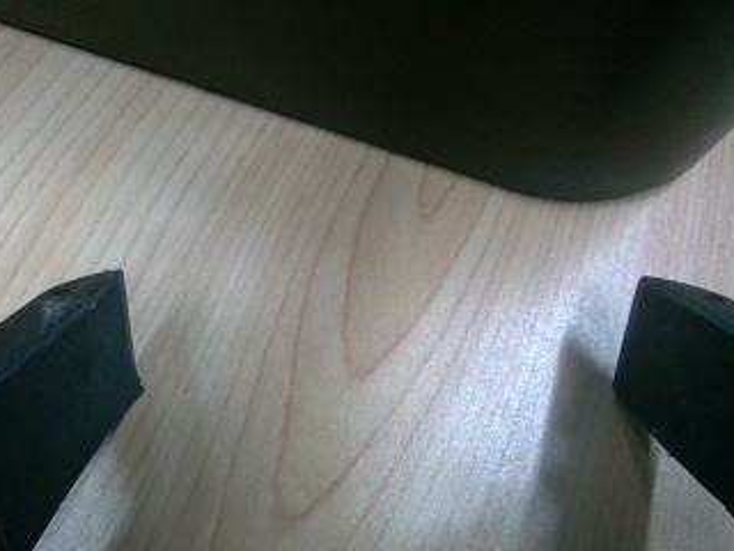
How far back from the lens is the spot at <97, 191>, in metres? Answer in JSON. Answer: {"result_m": 0.109}
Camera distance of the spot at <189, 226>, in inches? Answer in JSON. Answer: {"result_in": 4.2}
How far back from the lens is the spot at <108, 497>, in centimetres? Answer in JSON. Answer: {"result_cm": 8.3}
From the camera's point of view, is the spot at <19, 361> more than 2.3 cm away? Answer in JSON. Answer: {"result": true}
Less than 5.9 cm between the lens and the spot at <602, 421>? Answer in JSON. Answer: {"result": false}
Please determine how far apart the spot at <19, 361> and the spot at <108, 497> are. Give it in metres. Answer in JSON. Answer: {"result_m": 0.041}
